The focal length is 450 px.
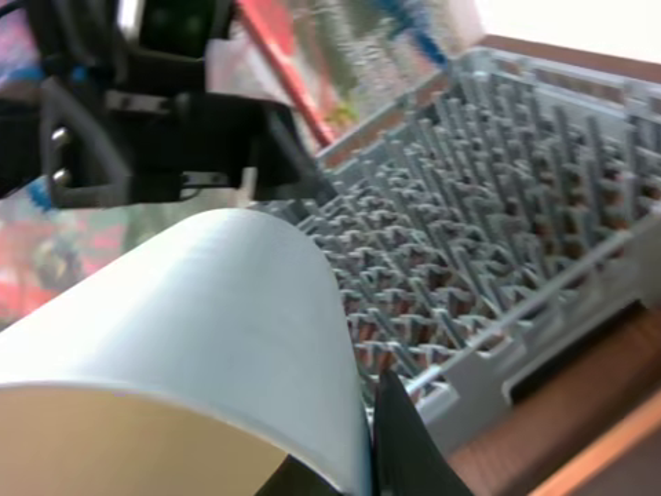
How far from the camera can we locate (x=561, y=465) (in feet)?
1.146

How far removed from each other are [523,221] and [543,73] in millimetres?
226

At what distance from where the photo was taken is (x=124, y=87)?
0.257m

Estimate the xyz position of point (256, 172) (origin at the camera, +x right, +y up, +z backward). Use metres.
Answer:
(-0.049, 0.050, -0.301)

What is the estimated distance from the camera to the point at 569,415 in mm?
371

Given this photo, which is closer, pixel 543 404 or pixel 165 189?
pixel 165 189

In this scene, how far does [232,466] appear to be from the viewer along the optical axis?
107mm

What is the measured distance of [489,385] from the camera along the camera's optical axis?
381 mm

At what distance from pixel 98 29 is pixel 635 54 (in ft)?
2.323

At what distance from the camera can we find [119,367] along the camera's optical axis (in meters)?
0.063

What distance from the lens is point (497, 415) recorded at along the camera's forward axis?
1.315 feet

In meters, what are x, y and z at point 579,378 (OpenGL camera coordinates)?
(0.224, -0.117, -0.387)

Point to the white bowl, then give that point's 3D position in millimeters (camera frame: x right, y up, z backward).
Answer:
(154,360), at (-25, -16, -65)

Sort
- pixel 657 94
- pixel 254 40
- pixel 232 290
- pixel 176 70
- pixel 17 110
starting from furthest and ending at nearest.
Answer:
pixel 254 40, pixel 657 94, pixel 17 110, pixel 176 70, pixel 232 290

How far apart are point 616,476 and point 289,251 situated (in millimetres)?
352

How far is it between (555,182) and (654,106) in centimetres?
13.0

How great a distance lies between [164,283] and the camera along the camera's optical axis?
0.086 meters
